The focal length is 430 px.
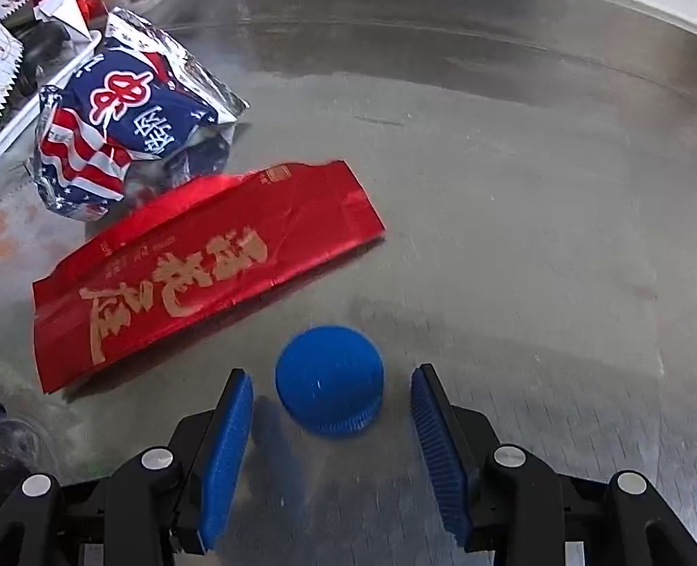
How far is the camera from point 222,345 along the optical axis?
0.145 metres

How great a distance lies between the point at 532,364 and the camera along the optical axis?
0.131 m

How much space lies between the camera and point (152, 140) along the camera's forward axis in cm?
17.9

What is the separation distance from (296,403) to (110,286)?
0.086 metres

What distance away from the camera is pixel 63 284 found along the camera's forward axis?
148 millimetres

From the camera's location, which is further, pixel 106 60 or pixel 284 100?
pixel 284 100

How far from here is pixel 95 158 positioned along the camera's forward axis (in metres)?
0.163

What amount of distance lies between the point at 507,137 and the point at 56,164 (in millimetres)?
216

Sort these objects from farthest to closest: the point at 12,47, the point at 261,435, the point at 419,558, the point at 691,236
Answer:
the point at 12,47
the point at 691,236
the point at 261,435
the point at 419,558

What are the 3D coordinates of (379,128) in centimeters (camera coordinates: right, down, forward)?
(1.6, -7.5, 19.7)

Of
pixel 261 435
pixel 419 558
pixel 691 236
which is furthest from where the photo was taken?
pixel 691 236

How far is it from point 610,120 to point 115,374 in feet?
0.886

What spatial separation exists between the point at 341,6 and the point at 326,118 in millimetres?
122

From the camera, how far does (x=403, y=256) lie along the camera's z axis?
0.158 m

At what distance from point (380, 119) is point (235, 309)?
0.389ft

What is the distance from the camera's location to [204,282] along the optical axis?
143 millimetres

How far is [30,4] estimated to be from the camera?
0.775ft

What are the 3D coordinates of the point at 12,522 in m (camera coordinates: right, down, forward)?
(-0.060, 0.045, 0.050)

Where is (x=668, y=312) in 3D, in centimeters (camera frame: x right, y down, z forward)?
(12.6, 1.3, 13.3)

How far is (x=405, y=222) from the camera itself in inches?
6.52

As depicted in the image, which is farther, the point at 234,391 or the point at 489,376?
the point at 489,376

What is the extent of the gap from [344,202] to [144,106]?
0.103m
